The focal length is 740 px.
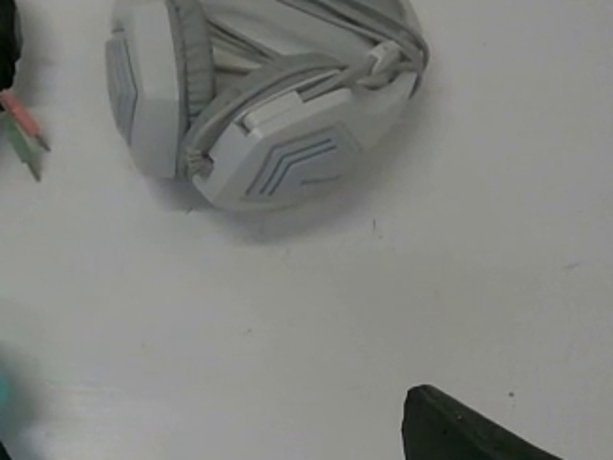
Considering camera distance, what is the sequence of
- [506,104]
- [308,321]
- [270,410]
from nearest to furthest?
1. [270,410]
2. [308,321]
3. [506,104]

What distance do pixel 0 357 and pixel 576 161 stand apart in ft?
1.26

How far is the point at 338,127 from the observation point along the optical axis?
0.41 metres

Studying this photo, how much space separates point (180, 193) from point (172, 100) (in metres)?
0.09

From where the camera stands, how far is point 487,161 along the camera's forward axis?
0.51 m

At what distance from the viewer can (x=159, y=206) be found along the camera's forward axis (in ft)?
1.52

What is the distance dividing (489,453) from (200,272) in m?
0.35

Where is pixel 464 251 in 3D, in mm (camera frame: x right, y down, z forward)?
(97, 14, 474)

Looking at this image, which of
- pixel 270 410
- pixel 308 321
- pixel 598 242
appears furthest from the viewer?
pixel 598 242

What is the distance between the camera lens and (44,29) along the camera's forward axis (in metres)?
0.51

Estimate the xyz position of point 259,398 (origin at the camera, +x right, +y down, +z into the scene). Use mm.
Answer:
(-27, 96, 415)

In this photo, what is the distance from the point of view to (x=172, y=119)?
1.313 ft

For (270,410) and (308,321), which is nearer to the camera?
(270,410)

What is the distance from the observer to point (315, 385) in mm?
423

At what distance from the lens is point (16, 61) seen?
0.50m

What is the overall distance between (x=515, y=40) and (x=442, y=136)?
101 millimetres

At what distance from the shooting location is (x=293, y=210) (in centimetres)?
47.2

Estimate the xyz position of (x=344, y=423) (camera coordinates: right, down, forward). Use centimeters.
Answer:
(2.1, 10.9, 41.5)

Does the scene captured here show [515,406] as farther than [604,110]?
No

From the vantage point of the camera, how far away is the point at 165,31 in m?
0.41

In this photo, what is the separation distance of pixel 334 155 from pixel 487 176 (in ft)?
0.43

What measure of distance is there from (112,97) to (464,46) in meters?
0.26

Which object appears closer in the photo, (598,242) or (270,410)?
(270,410)
